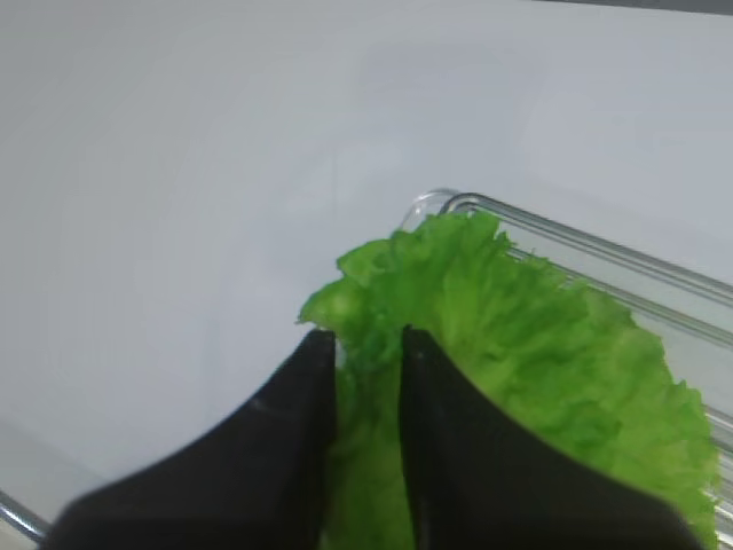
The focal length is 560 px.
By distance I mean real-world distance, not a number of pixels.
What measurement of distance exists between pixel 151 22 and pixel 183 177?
139 millimetres

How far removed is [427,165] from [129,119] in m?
0.18

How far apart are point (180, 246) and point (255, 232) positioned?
0.131 feet

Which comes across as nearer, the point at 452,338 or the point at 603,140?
the point at 452,338

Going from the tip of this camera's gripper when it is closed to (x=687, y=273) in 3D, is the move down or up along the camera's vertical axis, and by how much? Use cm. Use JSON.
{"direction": "up", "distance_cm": 2.7}

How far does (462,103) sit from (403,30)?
6.6 centimetres

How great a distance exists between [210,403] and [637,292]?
0.18 meters

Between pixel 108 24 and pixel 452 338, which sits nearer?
pixel 452 338

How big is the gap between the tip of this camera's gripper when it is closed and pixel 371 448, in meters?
0.02

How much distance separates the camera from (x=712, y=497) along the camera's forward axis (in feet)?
0.52

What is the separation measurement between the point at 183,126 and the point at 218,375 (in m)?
0.15

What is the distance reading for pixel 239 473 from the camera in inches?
2.50

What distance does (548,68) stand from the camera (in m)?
0.28

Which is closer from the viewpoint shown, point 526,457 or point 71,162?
point 526,457

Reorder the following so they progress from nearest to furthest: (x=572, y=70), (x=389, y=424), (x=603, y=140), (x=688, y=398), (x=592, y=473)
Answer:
(x=592, y=473), (x=389, y=424), (x=688, y=398), (x=603, y=140), (x=572, y=70)

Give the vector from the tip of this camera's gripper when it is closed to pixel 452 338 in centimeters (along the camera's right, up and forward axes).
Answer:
(2.2, 1.2, 2.9)

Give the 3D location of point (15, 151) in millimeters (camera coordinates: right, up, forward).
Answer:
(-214, 64, 341)

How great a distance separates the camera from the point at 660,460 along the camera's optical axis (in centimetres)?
16.1

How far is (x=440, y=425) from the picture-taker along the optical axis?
0.256 ft

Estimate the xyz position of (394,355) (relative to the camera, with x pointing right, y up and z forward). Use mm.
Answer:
(6, -24, 134)

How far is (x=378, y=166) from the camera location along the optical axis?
273 mm

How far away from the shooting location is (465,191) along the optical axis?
0.838 feet

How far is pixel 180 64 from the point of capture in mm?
343

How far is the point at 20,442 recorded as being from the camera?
249 mm

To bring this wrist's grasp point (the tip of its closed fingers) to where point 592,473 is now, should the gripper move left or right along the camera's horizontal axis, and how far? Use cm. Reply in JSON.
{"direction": "right", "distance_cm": 2.6}

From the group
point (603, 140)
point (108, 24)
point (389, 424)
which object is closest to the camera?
point (389, 424)

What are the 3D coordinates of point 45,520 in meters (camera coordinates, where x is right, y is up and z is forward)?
(-0.132, -0.107, 0.229)
